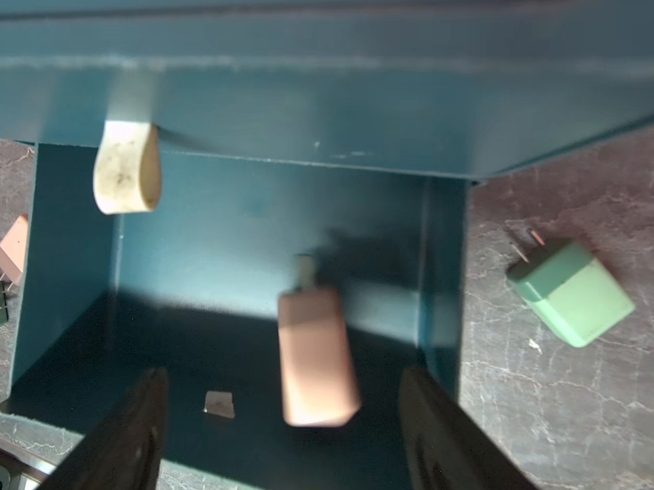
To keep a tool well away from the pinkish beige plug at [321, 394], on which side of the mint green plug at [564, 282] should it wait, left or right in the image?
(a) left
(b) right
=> b
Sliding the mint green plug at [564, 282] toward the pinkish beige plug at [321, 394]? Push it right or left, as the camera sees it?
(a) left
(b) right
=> a
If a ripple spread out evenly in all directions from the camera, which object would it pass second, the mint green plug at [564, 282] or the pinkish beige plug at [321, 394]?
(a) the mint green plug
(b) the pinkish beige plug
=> a
